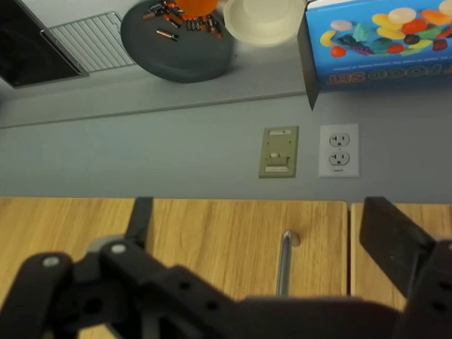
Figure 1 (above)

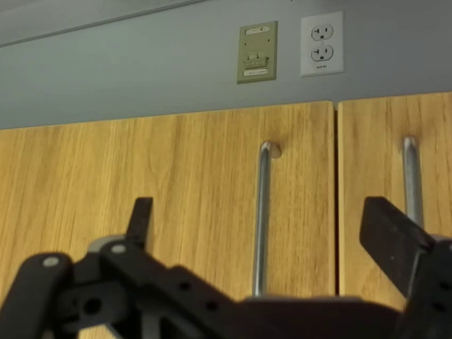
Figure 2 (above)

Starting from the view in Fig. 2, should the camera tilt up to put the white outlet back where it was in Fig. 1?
yes
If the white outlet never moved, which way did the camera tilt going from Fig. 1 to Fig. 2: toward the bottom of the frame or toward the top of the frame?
toward the bottom of the frame
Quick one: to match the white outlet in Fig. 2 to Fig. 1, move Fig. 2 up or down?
down
